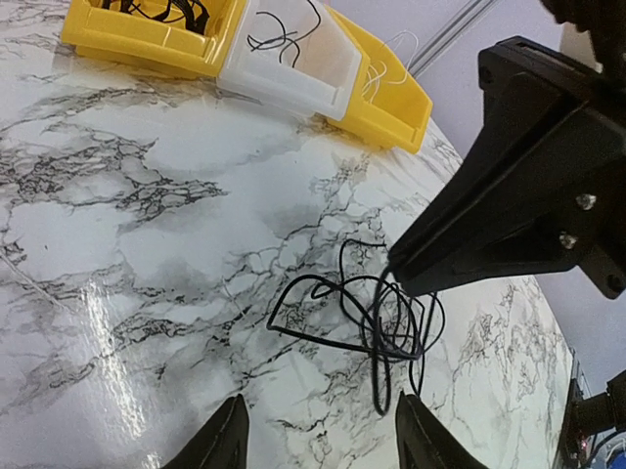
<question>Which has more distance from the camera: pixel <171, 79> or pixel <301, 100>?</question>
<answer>pixel <301, 100></answer>
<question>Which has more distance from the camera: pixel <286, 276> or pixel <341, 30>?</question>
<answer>pixel <341, 30></answer>
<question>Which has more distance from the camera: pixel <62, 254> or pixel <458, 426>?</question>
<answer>pixel <458, 426></answer>
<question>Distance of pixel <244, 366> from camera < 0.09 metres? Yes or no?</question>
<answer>no</answer>
